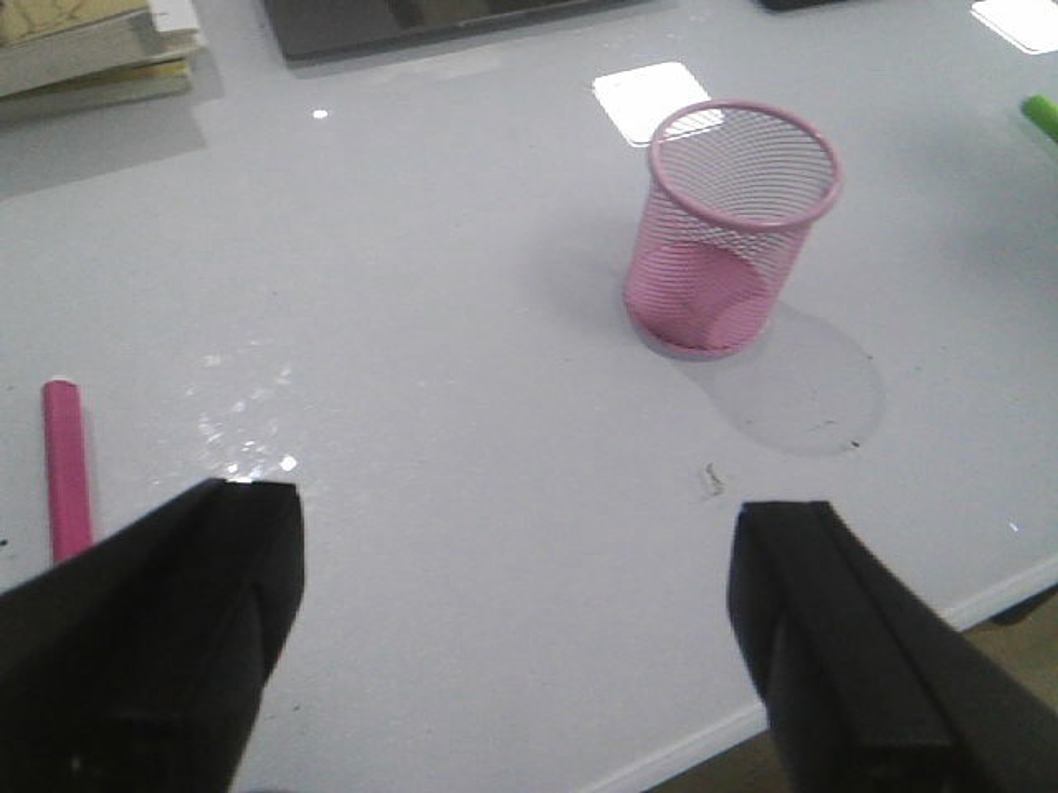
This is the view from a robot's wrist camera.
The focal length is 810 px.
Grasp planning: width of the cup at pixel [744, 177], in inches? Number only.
3.0
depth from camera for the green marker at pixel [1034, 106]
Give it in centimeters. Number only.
56.2
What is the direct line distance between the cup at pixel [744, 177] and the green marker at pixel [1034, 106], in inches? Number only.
11.4
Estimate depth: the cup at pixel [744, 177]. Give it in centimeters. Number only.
41.5
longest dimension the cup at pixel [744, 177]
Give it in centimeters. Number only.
12.8
